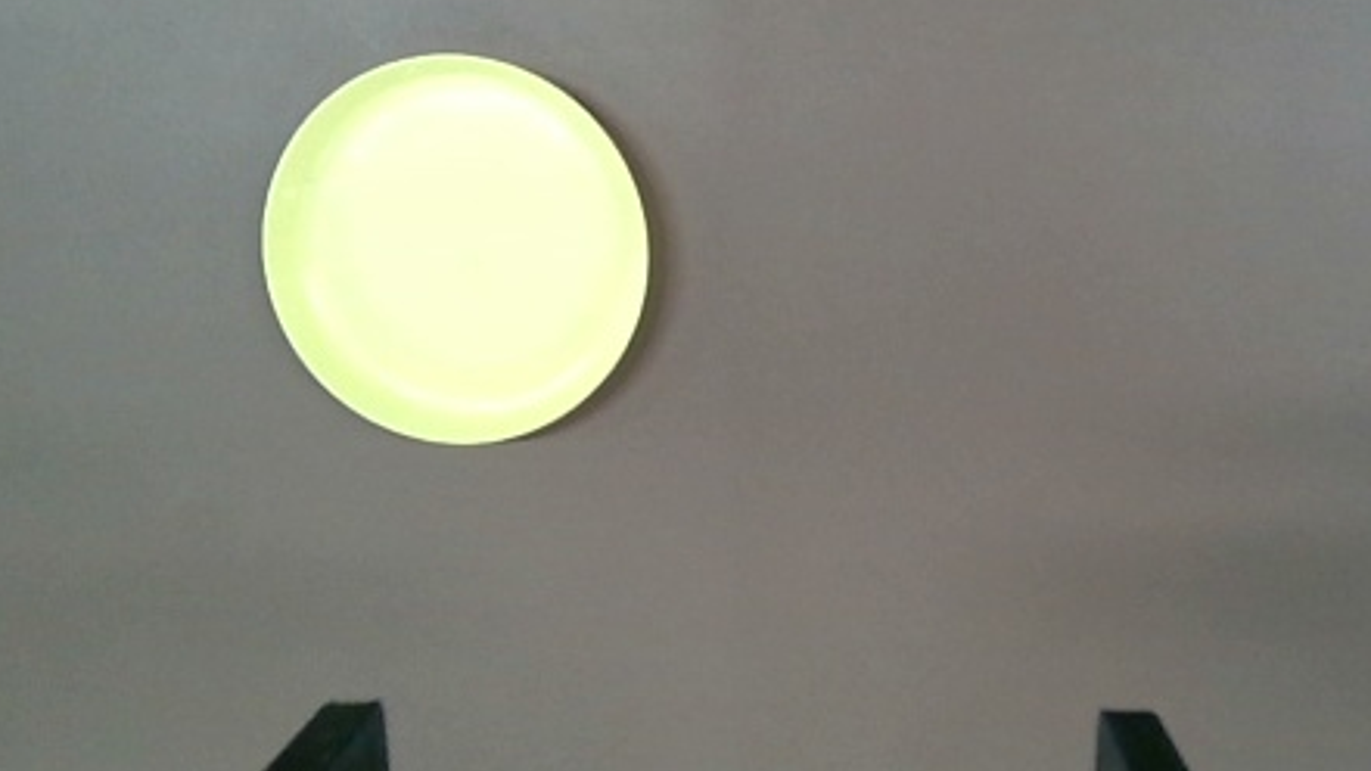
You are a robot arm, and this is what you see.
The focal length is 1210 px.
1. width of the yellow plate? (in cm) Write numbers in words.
Eighteen centimetres.
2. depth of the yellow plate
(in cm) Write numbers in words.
Fifty-eight centimetres.
